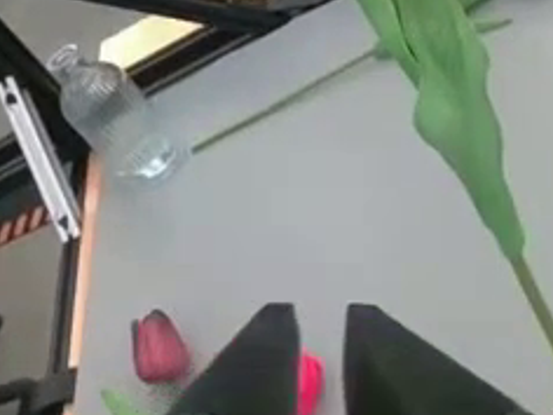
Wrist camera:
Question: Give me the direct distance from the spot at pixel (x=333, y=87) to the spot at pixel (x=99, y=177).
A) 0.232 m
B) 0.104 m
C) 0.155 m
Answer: A)

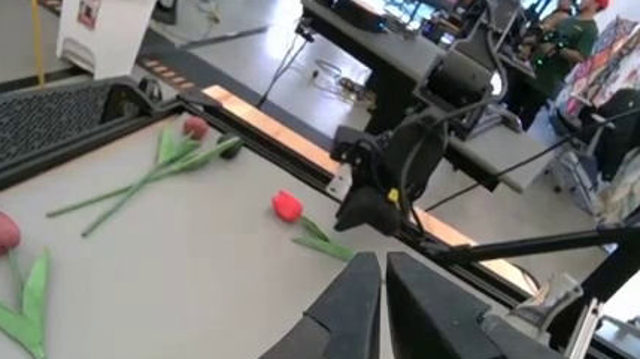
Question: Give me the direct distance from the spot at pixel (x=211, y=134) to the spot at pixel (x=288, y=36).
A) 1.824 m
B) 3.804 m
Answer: B)

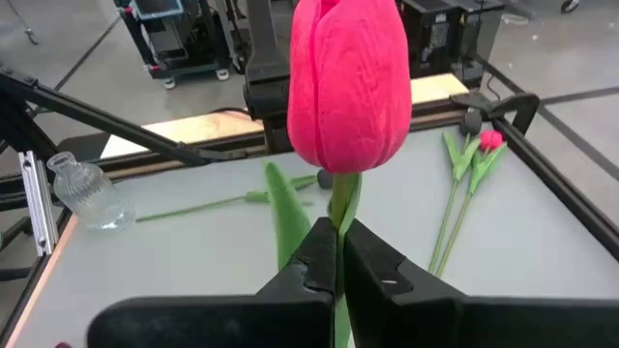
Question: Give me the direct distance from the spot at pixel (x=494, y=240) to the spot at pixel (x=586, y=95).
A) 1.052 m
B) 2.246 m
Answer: B)

